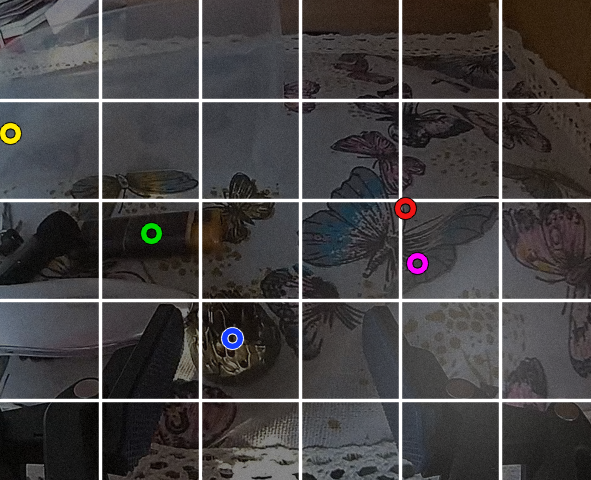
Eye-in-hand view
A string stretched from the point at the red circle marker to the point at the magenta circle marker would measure 4.2 cm.
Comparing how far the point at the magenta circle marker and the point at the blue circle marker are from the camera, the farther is the point at the magenta circle marker.
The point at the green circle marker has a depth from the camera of 16.3 cm.
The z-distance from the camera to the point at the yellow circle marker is 17.9 cm.
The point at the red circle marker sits 18.5 cm from the camera.
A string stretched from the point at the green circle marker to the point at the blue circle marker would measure 6.8 cm.
